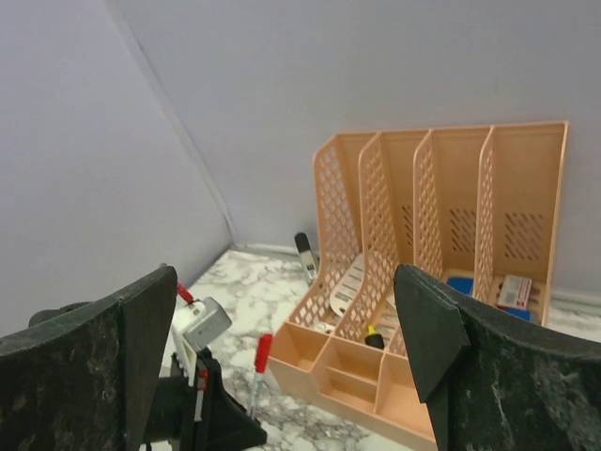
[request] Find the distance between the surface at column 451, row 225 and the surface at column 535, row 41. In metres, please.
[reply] 0.283 metres
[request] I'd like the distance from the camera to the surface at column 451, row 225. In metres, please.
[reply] 0.605 metres, roughly.
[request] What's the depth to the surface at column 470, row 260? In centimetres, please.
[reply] Maybe 62.2 centimetres.
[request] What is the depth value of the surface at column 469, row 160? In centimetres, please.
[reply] 52.8 centimetres or so.
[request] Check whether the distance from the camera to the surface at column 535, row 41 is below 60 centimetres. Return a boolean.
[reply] True
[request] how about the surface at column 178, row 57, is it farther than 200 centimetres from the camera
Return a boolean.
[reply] False
